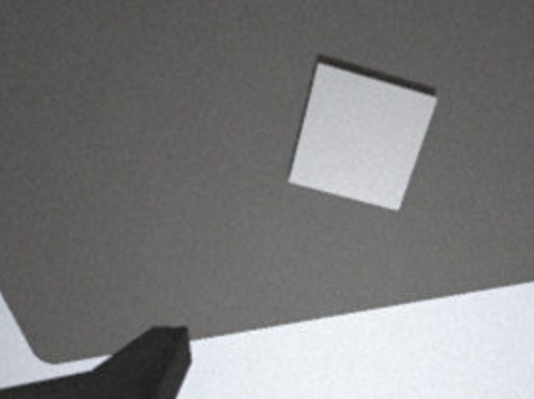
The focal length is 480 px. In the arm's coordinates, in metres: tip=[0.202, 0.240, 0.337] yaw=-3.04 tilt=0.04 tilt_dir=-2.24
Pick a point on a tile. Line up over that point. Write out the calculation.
Tile: pixel (360, 137)
Spot straight below the gripper: (342, 146)
Offset right in the picture ≈ 0.013 m
Offset up in the picture ≈ 0.007 m
Picture right, in the arm's axes = (cos(yaw), sin(yaw)) = (cos(-3.04), sin(-3.04)) = (-0.995, -0.101)
Picture up, in the arm's axes = (-sin(yaw), cos(yaw)) = (0.101, -0.995)
Move = offset right · picture right + offset up · picture up = 0.013 · (-0.995, -0.101) + 0.007 · (0.101, -0.995) = (-0.012, -0.008) m
New position = tip + move = (0.202, 0.240) + (-0.012, -0.008) = (0.190, 0.232) m
Distance to move = √((-0.012)² + (-0.008)²) = 0.014 m
Lined up to begin with (within 0.02 m)? 0.014 < 0.02, so yes
